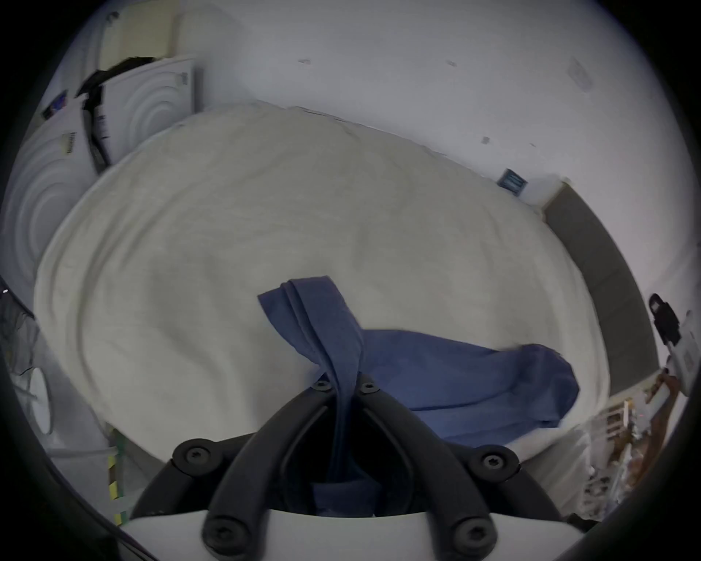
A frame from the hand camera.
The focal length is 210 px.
Input: Depth of the surface at <389, 100> from the viewer?
Output: ~72 centimetres.
Input: From where this photo was taken, how far away is the surface at <307, 273>?
Output: ~27 centimetres.
Input: Now find how far the surface at <247, 117> is from the surface at <188, 284>.
Output: ~72 centimetres.
Input: How far does the surface at <302, 121> sit from the surface at <389, 100>?
Output: ~45 centimetres.
Input: Is the surface at <188, 284> set back farther from the camera than the surface at <360, 155>?
Output: No.
Input: Give me the depth of the surface at <437, 397>.
Output: ~22 centimetres.
Input: Depth estimate for the surface at <302, 121>, please.
Output: ~61 centimetres.
Input: Estimate the camera's range to the surface at <247, 117>.
Output: ~55 centimetres.
